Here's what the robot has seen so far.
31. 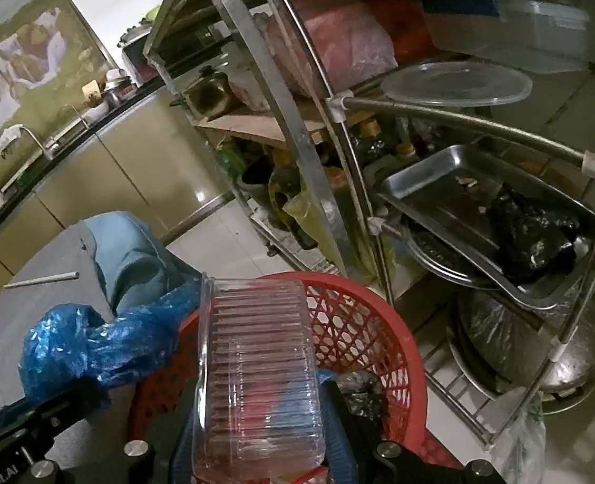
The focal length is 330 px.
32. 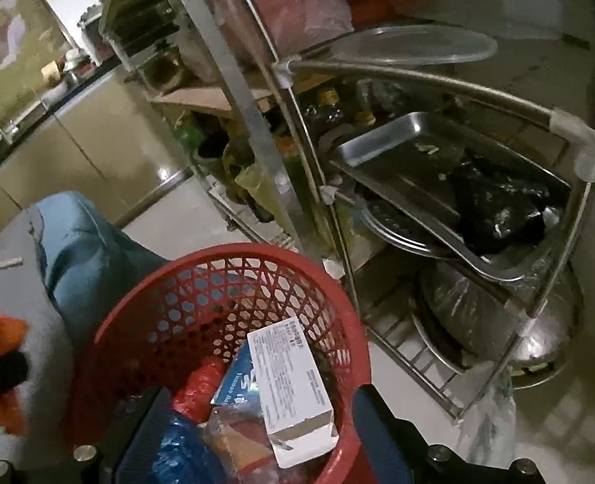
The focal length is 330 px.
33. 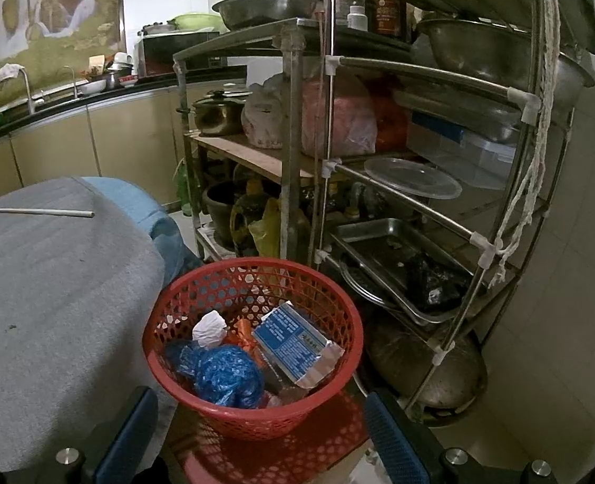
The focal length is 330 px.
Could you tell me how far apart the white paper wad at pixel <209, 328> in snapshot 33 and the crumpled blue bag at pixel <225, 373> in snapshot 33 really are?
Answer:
12.0 cm
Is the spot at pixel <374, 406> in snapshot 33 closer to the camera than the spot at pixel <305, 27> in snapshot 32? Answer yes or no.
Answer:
Yes
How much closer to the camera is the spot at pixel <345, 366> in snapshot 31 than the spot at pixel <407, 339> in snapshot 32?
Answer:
38.1 cm
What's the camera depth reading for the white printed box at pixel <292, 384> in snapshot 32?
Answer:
20.7 cm
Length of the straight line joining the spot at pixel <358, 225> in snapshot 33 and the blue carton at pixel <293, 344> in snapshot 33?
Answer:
40.3 cm
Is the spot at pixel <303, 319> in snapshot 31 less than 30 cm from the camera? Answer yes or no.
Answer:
Yes
